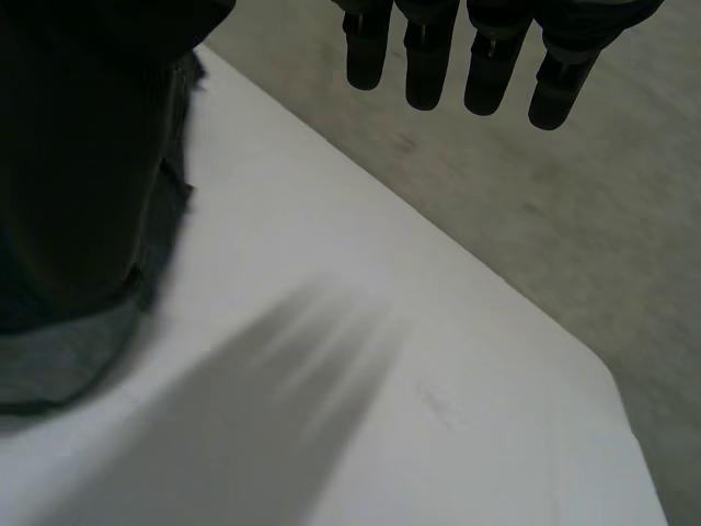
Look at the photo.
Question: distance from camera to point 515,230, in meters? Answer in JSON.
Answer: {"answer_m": 0.633}

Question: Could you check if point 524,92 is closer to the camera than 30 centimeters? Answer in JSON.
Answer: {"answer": false}

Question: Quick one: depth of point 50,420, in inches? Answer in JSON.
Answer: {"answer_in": 6.6}

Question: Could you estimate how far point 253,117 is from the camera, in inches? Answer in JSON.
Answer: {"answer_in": 22.7}

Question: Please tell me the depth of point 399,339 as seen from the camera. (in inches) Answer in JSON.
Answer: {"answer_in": 14.0}

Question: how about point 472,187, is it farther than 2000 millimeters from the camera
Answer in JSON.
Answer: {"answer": false}

